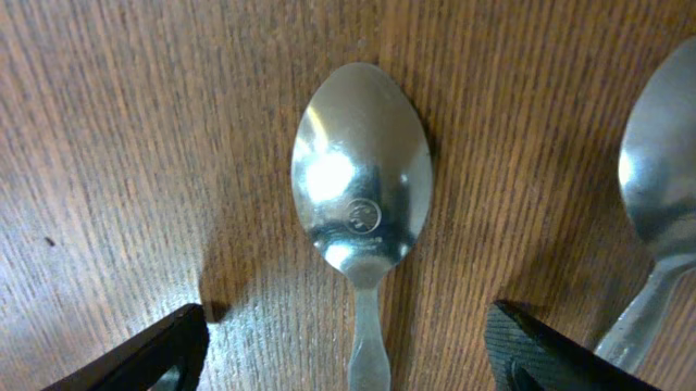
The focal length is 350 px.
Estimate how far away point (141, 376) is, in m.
0.067
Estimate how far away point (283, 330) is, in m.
0.102
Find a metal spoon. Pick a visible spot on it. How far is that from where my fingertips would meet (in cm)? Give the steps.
Where the fingertips would meet: pixel (345, 321), depth ≈ 9.5 cm
Metal spoon: pixel (361, 153), depth ≈ 7.0 cm
Forward = object depth - fingertip depth = 7.0 - 9.5 = -2.5 cm
Right of the fingertips ≈ 0.3 cm
Down from the fingertips ≈ -4.2 cm
Total distance = sqrt(forward^2 + right^2 + down^2) = sqrt((-2.5)^2 + 0.3^2 + (-4.2)^2) = 4.9 cm
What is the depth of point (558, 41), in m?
0.070
